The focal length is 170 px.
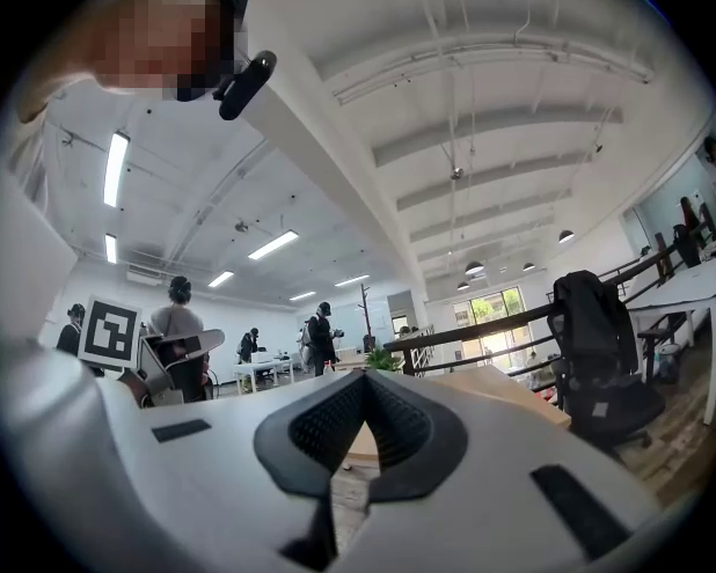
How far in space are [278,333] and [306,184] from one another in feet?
19.499

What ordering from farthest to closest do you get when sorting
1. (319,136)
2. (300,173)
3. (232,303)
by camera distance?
(232,303) > (300,173) > (319,136)

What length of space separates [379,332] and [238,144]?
6.359m

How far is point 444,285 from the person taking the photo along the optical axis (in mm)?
6738

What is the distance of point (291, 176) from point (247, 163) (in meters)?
0.744

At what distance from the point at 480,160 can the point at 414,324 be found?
5259 millimetres

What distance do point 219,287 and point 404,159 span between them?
6116 mm

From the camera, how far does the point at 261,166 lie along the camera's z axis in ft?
7.202

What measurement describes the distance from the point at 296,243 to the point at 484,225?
18.920 ft

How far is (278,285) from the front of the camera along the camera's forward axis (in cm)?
676.9

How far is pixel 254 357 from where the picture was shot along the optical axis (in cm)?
380.0

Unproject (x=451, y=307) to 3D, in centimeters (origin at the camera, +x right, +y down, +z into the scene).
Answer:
(373.7, 84.6, 649.4)

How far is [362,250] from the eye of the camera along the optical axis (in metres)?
5.679

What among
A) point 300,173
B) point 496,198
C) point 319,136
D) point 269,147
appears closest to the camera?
point 319,136

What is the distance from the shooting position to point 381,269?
262.26 inches

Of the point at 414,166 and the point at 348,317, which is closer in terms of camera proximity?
the point at 414,166

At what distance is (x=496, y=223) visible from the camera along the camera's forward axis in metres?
4.606

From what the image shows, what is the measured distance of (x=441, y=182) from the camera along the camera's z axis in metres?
3.228

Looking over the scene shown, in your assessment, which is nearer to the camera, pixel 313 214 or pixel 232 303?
pixel 313 214

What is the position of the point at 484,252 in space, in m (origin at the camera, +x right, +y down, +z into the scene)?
(5.017, -1.329, 5.946)

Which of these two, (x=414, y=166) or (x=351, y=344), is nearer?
(x=414, y=166)

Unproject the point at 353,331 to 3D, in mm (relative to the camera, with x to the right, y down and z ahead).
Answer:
(-160, 1749, 6658)

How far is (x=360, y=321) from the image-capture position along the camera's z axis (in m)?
6.645
